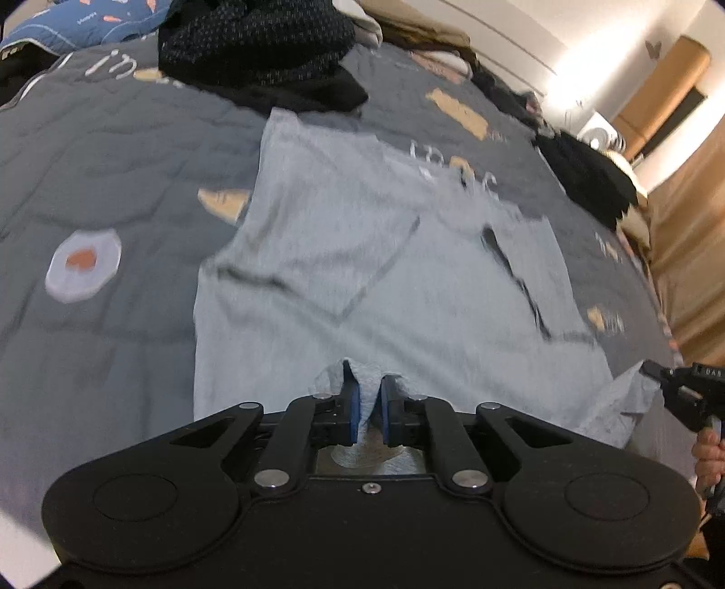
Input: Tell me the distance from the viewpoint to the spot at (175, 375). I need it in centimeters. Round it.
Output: Looks like 19 cm.
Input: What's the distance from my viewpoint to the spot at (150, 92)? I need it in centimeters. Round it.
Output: I'd estimate 33 cm.
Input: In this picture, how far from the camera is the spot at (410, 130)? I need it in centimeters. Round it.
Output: It's roughly 57 cm from the lens.
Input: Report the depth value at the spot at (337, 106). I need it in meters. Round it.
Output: Maybe 0.48 m.
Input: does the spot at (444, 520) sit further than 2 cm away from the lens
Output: Yes.
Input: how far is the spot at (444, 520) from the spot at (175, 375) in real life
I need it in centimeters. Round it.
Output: ~20 cm
